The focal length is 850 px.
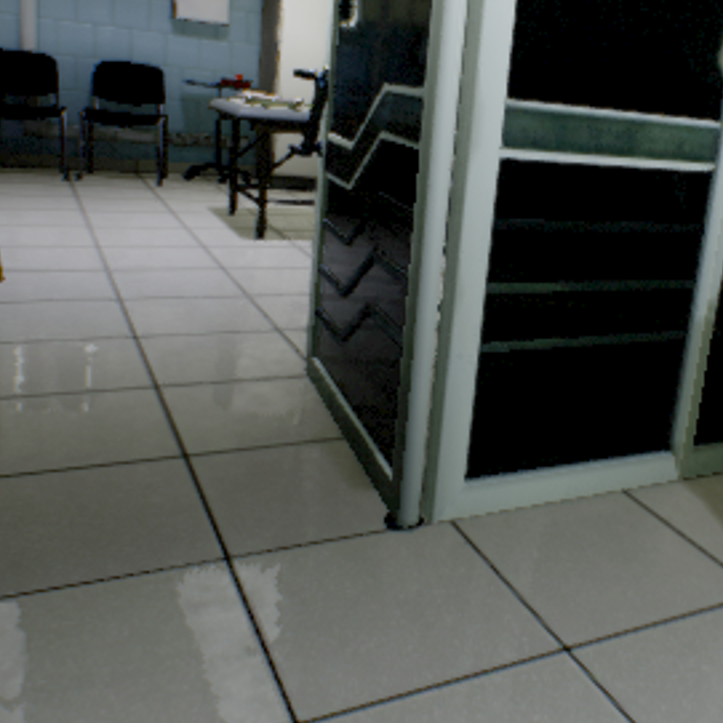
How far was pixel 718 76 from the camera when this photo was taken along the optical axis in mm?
1917

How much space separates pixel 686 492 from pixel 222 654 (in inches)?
49.6

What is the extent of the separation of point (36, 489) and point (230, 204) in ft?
12.2

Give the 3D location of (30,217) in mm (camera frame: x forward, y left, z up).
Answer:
(5076, 1769, 827)

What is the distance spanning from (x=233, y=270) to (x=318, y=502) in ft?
7.59

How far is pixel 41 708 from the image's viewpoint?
146 cm

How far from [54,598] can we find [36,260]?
273 centimetres

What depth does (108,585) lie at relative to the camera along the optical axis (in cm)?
177

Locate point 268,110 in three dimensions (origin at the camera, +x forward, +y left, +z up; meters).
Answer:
(4.76, 0.48, 1.40)

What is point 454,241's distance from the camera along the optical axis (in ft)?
5.98

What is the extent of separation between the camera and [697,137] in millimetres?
1940

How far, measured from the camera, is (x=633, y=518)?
80.8 inches

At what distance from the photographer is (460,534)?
1.96 m

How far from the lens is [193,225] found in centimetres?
521

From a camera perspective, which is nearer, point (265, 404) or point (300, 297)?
point (265, 404)

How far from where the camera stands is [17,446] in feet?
7.62

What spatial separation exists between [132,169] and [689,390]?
19.1 ft

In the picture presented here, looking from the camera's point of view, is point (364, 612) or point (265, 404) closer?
point (364, 612)

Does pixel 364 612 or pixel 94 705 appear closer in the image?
pixel 94 705

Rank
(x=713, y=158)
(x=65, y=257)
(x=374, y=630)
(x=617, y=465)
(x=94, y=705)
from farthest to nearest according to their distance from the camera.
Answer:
(x=65, y=257) > (x=617, y=465) > (x=713, y=158) > (x=374, y=630) > (x=94, y=705)

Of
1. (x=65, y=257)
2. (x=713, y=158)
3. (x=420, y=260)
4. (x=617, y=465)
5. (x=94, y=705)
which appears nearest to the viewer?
(x=94, y=705)

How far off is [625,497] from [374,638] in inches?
33.7

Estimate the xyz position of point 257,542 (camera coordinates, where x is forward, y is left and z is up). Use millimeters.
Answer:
(1920, 200, -372)
